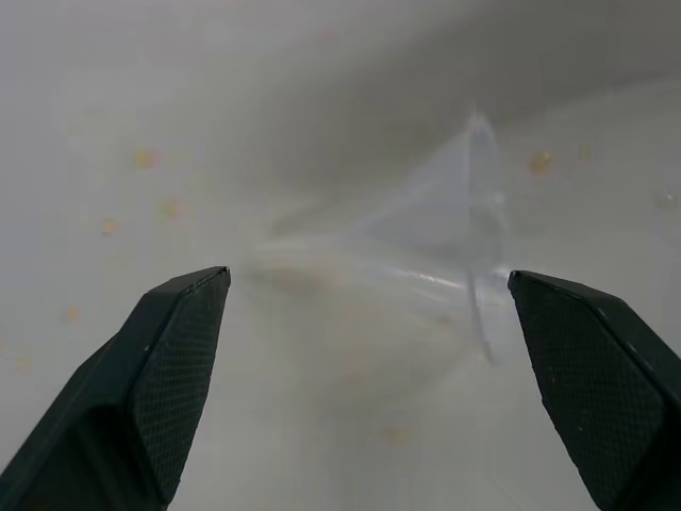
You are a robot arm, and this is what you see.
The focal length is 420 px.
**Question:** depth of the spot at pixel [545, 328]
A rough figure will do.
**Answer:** approx. 0.09 meters

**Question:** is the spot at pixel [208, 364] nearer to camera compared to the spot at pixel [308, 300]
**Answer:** yes

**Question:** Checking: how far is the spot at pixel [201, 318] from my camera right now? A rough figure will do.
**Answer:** approx. 0.08 meters

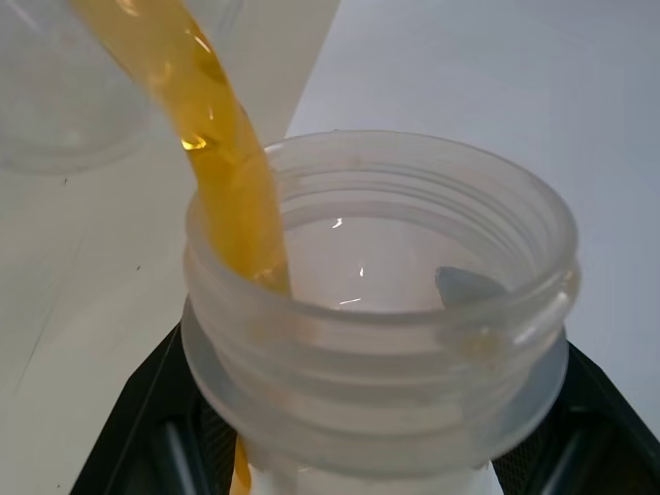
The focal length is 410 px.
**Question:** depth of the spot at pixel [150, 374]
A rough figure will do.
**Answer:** approx. 0.06 meters

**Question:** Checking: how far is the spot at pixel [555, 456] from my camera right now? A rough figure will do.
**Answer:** approx. 0.06 meters

